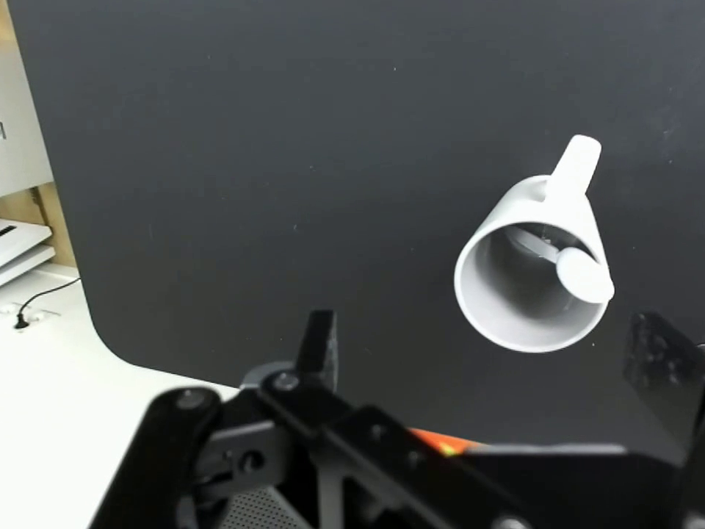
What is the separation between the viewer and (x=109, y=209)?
0.579 m

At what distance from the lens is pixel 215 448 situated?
10.7 centimetres

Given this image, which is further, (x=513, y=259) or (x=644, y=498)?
(x=513, y=259)

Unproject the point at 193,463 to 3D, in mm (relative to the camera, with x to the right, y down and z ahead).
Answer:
(-27, 34, 94)

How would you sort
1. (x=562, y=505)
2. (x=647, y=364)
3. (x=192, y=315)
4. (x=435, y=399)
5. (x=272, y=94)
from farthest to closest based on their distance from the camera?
1. (x=192, y=315)
2. (x=435, y=399)
3. (x=272, y=94)
4. (x=647, y=364)
5. (x=562, y=505)

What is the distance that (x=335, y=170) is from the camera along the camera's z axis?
18.17 inches

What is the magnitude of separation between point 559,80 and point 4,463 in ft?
4.112

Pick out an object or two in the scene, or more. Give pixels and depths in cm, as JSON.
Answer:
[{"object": "white spoon", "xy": [584, 274], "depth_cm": 28.9}]

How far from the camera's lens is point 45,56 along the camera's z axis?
534 mm

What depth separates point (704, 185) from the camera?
357 millimetres

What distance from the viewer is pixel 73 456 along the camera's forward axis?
1.144m

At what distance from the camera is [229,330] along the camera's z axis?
58.0 centimetres

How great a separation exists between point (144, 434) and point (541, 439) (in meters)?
0.461

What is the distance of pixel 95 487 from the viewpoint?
1.079 meters

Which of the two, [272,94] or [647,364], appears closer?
[647,364]

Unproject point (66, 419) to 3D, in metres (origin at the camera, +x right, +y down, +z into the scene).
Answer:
(-0.632, 0.345, 1.232)

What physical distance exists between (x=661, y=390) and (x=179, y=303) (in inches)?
20.78

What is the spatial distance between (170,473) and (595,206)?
374mm
